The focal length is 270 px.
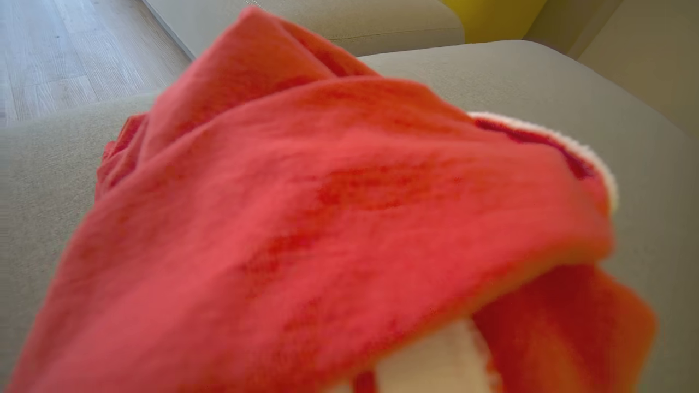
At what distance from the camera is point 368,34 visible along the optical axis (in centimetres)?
47.2

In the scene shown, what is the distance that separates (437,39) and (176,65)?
2.883 ft

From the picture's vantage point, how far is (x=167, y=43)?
99.7cm

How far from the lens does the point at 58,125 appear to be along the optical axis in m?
0.212

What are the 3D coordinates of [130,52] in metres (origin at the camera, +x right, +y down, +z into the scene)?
(-0.780, -0.514, 0.931)

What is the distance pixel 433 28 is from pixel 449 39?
5.1cm

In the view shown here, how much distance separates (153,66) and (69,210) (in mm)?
996

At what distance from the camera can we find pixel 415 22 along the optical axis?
521 millimetres

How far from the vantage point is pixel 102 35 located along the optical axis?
0.972 meters

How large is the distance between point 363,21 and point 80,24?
49.66 inches

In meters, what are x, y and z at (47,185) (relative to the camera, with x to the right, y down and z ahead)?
(-0.209, -0.008, 0.178)

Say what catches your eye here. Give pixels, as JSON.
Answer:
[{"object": "seat", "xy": [601, 81]}]

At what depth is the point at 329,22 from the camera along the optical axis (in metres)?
0.456

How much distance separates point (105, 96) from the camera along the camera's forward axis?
0.776 metres

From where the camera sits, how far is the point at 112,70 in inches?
33.62
